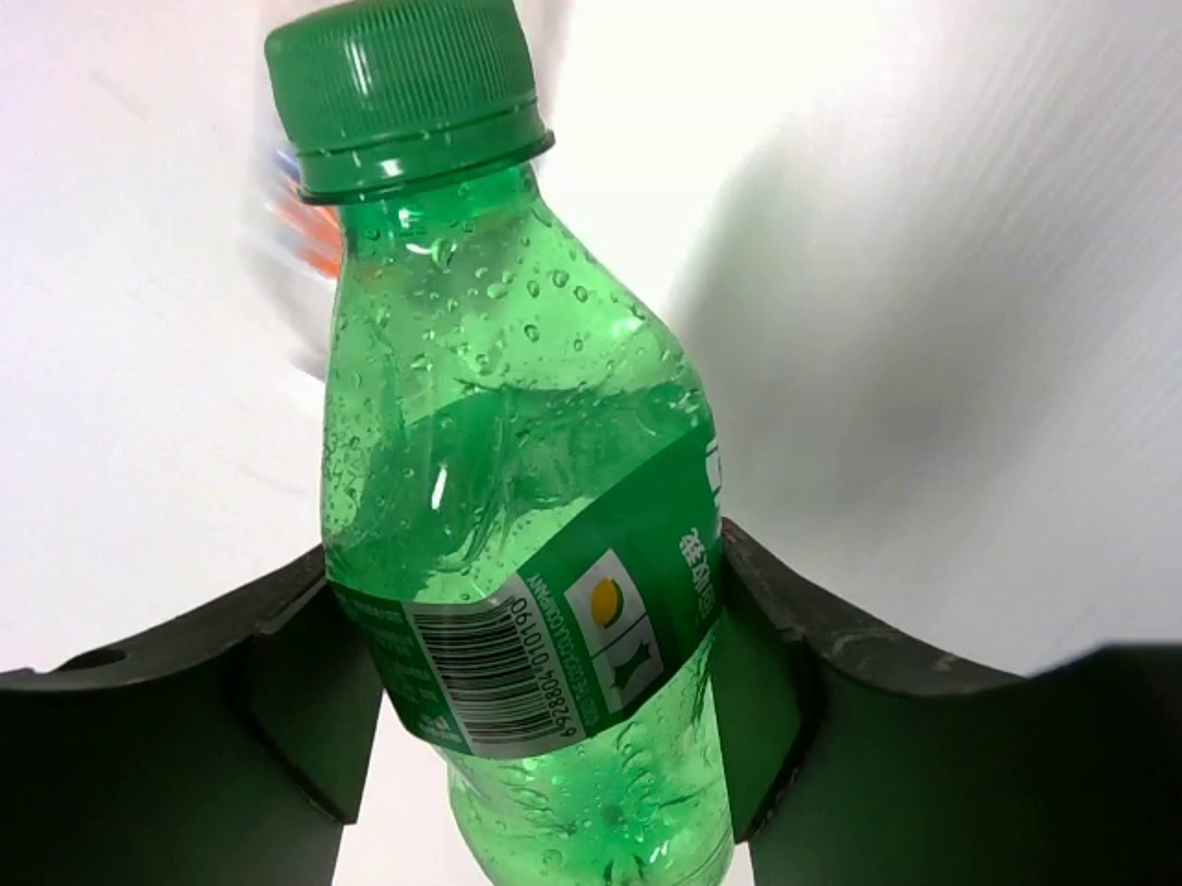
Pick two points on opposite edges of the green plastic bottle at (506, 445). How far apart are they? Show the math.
Real size ≈ 5.7 cm
Edges: (323, 467), (712, 422)
Apparent size = √((712 - 323)² + (467 - 422)²) = 392 px
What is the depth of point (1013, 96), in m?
0.213
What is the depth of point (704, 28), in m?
0.229
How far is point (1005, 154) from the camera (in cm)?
21.9
